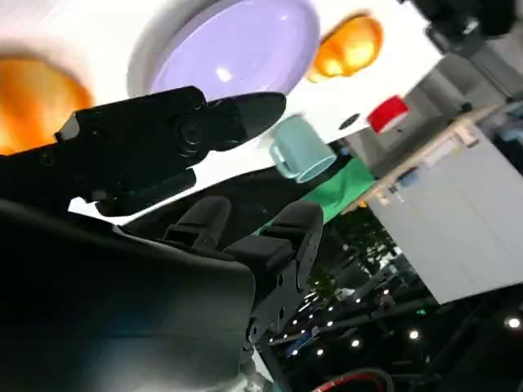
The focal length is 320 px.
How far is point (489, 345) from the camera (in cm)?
291.6
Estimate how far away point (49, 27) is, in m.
0.200
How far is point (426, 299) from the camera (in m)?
4.237
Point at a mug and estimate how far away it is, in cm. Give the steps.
Pixel: (300, 154)
Edge pixels: (277, 168), (317, 134)
Span in pixels = sqrt((317 - 277)**2 + (168 - 134)**2) = 52 px
True span ~ 8.9 cm
Distance = focal length * true span / span in pixels = 320 * 8.9 / 52 = 54.8 cm
